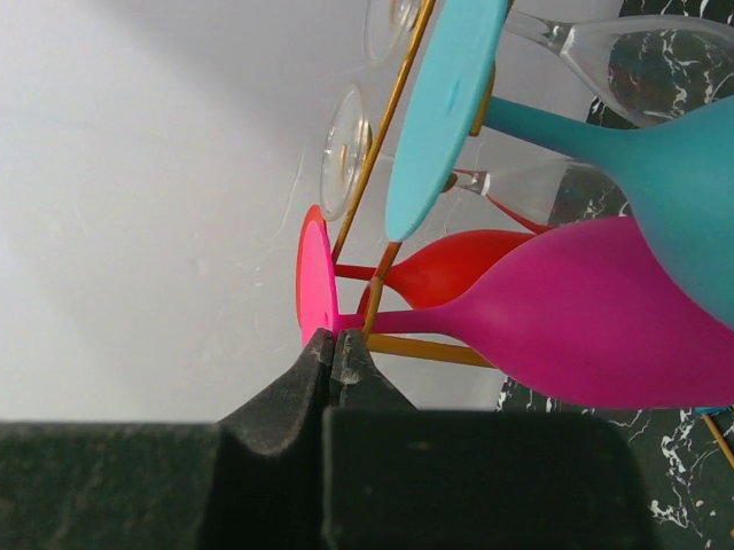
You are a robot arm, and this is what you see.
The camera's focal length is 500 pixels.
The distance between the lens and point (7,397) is 577 mm.
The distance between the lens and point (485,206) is 626 mm.
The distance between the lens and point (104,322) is 572 mm.
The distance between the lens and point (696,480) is 397 mm.
